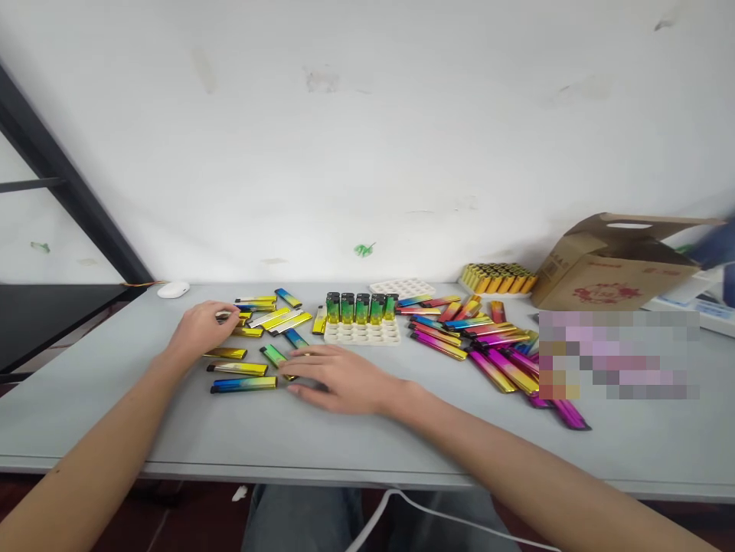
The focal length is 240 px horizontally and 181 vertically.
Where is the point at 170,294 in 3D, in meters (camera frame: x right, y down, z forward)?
(-0.406, 0.049, 0.446)

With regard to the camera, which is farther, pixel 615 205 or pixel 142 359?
pixel 615 205

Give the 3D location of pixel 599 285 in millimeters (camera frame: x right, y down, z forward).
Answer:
(369, 21, 459)

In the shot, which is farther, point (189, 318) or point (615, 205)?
point (615, 205)

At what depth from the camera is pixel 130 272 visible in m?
0.459

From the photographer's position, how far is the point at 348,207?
0.452 meters

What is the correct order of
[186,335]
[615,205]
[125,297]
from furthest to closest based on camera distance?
[615,205] → [125,297] → [186,335]

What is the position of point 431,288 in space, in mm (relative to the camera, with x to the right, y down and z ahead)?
(128, 35, 536)

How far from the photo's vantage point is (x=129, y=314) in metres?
0.395

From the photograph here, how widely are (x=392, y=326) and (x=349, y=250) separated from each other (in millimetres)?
218

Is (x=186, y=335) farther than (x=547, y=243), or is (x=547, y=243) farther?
(x=547, y=243)

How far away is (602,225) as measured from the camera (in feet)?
1.494

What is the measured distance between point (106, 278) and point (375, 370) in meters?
0.680

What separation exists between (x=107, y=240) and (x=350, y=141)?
1.724 ft

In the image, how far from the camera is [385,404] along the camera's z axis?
0.259 meters

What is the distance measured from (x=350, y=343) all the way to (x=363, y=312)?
2.74 inches

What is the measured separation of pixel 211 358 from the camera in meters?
0.330

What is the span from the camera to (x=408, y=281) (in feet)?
1.848

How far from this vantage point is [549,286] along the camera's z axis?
487 mm

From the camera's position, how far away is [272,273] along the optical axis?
0.541m

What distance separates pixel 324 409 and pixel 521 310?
420 mm

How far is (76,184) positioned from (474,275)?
0.746 meters

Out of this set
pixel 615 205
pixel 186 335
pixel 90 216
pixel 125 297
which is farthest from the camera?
pixel 615 205
